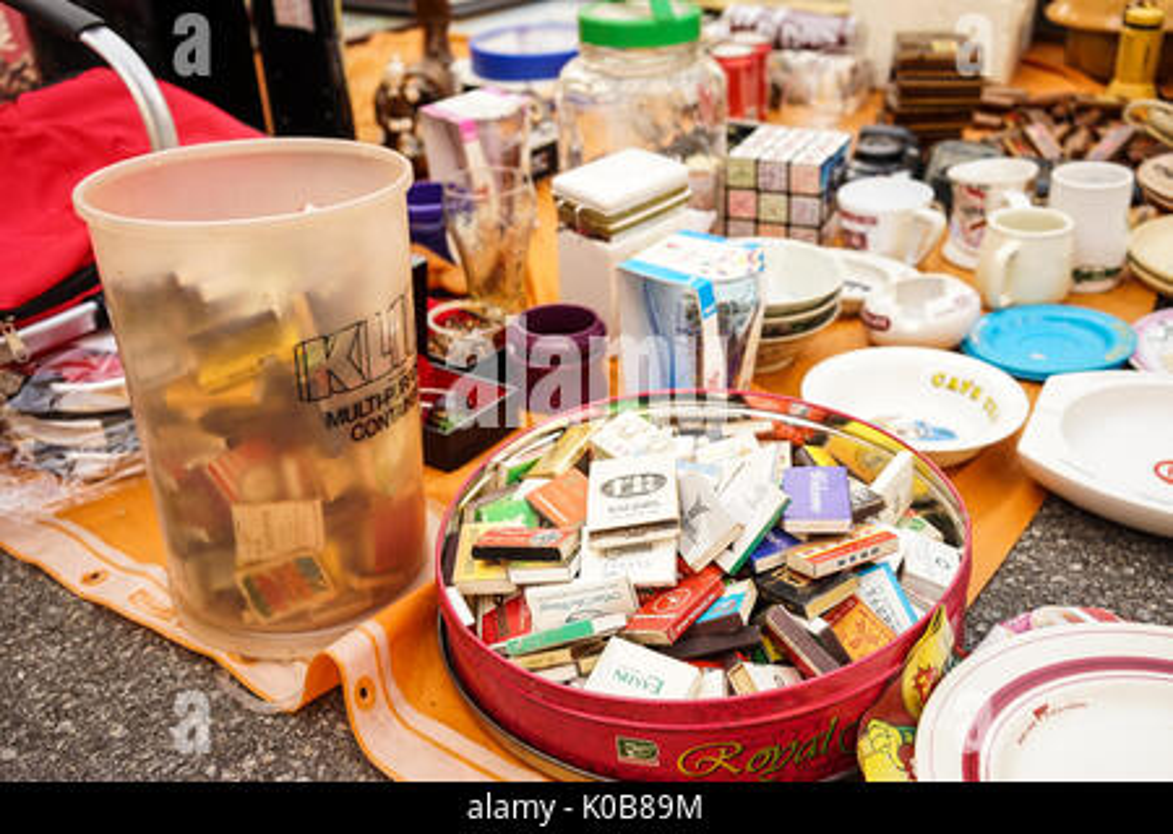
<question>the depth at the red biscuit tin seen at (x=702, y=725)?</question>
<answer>75cm.</answer>
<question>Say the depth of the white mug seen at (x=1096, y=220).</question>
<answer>119cm.</answer>
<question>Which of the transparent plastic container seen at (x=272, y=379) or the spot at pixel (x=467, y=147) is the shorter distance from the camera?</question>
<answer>The transparent plastic container seen at (x=272, y=379).</answer>
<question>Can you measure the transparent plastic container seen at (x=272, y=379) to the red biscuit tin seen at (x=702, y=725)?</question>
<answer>27cm.</answer>
